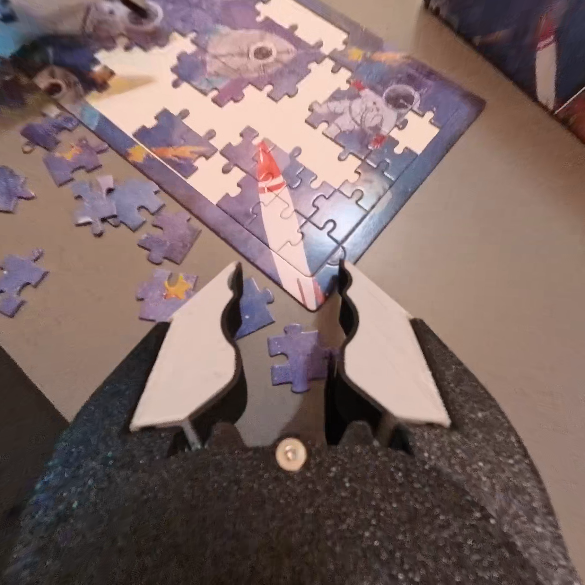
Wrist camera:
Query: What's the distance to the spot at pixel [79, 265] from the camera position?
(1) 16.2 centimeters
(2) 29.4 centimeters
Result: 1
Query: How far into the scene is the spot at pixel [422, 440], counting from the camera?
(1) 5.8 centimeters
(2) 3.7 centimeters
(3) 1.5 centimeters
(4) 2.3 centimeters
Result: 1
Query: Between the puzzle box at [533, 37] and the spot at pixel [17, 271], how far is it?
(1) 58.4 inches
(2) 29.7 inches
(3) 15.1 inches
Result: 3
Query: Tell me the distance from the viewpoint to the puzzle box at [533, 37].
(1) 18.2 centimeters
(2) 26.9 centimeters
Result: 1
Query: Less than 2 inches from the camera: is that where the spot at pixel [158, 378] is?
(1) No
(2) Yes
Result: 1
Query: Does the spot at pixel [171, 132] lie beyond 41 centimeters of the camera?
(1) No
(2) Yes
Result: 1
